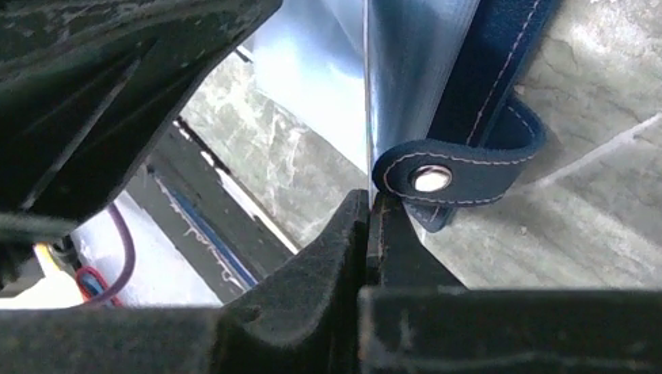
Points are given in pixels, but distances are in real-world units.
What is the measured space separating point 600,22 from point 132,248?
0.44m

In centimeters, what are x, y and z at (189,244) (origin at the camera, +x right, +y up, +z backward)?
(-8.8, -3.5, -39.1)

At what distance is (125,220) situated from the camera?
1.572ft

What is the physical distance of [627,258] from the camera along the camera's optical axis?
0.14 meters

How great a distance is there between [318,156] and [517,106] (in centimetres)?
10.3

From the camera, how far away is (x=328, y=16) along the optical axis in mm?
171

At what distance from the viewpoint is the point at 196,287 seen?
0.42m

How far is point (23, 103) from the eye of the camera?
5.20 inches

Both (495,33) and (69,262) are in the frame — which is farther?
(69,262)

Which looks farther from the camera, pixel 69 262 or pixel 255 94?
pixel 69 262

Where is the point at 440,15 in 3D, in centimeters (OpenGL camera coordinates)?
(2.7, 4.2, -13.9)

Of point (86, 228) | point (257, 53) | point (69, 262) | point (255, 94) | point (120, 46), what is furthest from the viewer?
point (69, 262)

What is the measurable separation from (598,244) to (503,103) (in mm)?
45

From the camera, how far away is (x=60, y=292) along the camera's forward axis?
0.74 metres

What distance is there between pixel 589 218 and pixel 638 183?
19mm

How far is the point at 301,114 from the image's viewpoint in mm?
206

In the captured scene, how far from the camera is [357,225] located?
115 millimetres

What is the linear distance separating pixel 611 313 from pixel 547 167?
0.13m

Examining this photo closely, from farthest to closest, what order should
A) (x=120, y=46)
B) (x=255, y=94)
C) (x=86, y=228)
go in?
1. (x=86, y=228)
2. (x=255, y=94)
3. (x=120, y=46)

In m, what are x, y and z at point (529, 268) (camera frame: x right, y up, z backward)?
(0.059, -0.024, -0.173)

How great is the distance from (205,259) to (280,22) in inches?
8.71

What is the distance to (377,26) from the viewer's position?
0.514 feet

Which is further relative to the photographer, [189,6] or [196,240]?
[196,240]
